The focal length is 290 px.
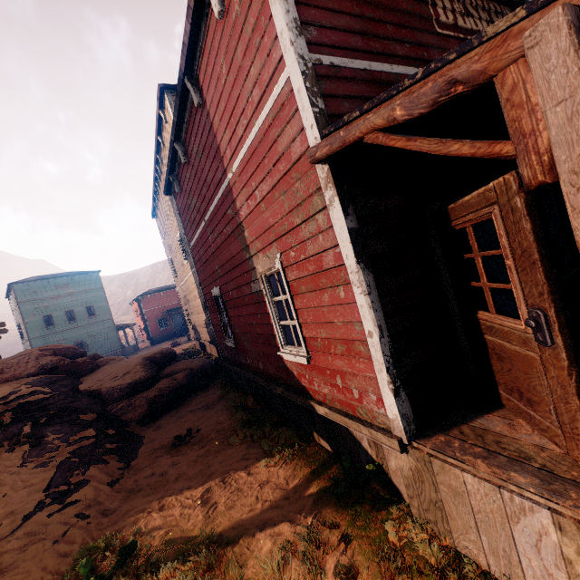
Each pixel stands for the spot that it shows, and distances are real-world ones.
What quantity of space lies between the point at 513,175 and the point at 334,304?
2.01 metres

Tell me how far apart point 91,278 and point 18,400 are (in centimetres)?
3284

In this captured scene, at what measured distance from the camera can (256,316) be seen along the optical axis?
5.92 metres

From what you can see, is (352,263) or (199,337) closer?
(352,263)

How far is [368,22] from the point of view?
344 centimetres

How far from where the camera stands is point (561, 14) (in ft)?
3.95

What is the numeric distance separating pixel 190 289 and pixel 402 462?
1632cm

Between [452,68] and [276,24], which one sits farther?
[276,24]

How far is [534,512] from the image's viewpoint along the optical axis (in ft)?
6.60

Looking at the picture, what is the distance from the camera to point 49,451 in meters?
6.07

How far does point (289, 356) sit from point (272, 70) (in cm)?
393

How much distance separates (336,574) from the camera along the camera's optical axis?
2.71 m

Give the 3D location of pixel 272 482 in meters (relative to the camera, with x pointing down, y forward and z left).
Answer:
(3.00, 4.51, 0.27)

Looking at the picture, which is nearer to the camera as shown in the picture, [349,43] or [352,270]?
[352,270]

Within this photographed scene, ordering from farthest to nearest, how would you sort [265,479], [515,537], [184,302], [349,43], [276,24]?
[184,302] > [265,479] > [349,43] > [276,24] > [515,537]

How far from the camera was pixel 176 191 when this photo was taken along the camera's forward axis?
8930 millimetres

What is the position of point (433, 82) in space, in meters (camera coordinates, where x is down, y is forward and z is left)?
(-1.22, 1.71, -0.85)

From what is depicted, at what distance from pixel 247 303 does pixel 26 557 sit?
15.9 feet

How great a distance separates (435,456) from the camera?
8.90 feet

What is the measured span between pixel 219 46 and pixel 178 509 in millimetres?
6974

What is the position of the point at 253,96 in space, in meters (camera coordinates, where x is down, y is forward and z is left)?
(-2.52, 3.78, 0.48)

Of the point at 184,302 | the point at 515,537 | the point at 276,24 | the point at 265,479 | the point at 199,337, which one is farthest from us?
the point at 184,302

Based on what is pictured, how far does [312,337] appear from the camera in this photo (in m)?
4.13
